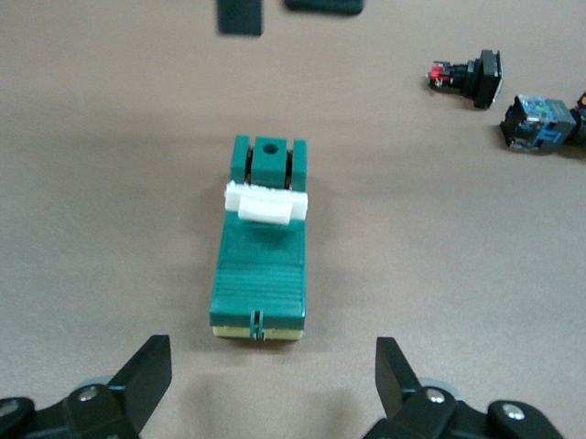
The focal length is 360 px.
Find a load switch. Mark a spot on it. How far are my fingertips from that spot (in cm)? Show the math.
Where the fingertips would meet: at (273, 357), depth ≈ 16.4 cm
Load switch: at (261, 265), depth ≈ 17.2 cm
Ahead = object depth − fingertip depth = 17.2 − 16.4 = 0.8 cm
Right of the fingertips ≈ -0.6 cm
Down from the fingertips ≈ -4.2 cm
Straight-line distance = √(ahead² + right² + down²) = √(0.8² + (-0.6)² + (-4.2)²) = 4.3 cm
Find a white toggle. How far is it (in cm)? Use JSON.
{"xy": [266, 202], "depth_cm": 17.3}
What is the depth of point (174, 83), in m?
0.31
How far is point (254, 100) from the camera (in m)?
0.31
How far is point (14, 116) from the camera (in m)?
0.27
